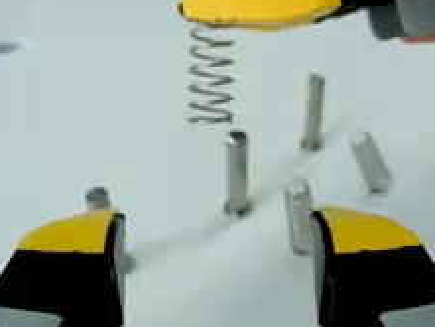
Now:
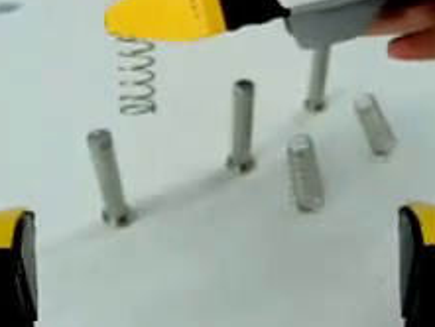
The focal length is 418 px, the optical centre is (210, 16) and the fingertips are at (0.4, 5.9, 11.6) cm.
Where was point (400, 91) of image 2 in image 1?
[395, 129]
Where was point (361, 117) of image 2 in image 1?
[357, 154]
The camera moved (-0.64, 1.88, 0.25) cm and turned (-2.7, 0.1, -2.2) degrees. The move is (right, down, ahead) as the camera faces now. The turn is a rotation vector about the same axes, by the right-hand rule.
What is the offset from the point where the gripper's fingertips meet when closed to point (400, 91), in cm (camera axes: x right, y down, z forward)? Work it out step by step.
In image 1: (395, 129)
Lens distortion: too large to triangulate
Estimated depth ≈ 30.5 cm
Right of the camera ≈ 15.2 cm
Down from the camera ≈ 6.0 cm
Offset = (right, down, depth) − fingertips = (15.2, 6.0, 30.5) − (0.4, 5.9, 11.6) = (14.8, 0.1, 18.9) cm
Between the fingers? no
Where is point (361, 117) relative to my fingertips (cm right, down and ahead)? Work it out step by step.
In image 1: (357, 154)
Lens distortion: too large to triangulate
Estimated depth ≈ 27.2 cm
Right of the camera ≈ 10.5 cm
Down from the camera ≈ 7.0 cm
Offset = (right, down, depth) − fingertips = (10.5, 7.0, 27.2) − (0.4, 5.9, 11.6) = (10.1, 1.1, 15.6) cm
Between the fingers? no
